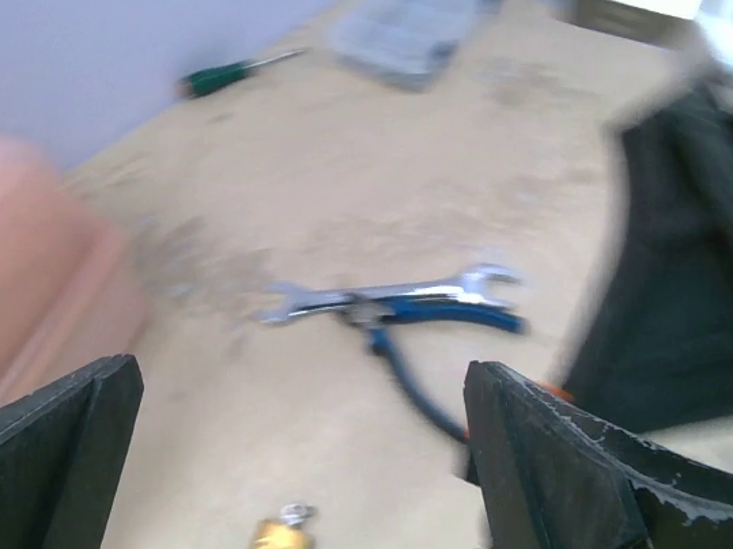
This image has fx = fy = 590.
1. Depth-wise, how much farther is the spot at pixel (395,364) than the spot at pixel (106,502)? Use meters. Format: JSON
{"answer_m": 0.335}
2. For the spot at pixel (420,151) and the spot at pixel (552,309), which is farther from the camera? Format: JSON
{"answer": "spot at pixel (420,151)"}
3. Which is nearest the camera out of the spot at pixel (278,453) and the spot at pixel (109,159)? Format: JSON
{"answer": "spot at pixel (278,453)"}
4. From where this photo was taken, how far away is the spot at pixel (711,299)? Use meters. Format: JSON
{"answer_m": 0.182}
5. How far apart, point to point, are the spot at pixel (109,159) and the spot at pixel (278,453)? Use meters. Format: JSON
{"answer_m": 0.408}
